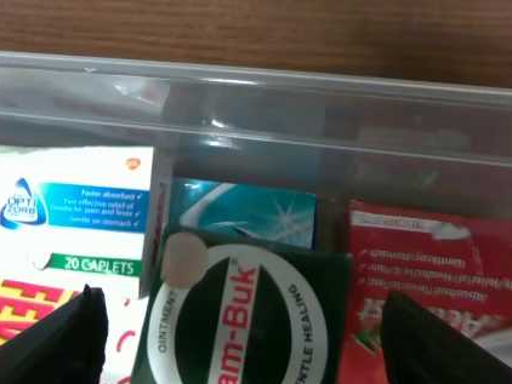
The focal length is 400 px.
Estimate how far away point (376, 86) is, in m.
0.09
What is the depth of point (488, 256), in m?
0.13
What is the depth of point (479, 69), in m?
0.19
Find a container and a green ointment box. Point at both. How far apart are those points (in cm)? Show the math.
Container: at (459, 149), depth ≈ 11.4 cm
Green ointment box: at (240, 338), depth ≈ 11.7 cm
Offset in the image plane ≈ 8.5 cm
Depth offset = 11.7 - 11.4 = 0.3 cm
Total distance = √(offset in the image plane² + depth offset²) = √(8.5² + 0.3²) = 8.5 cm
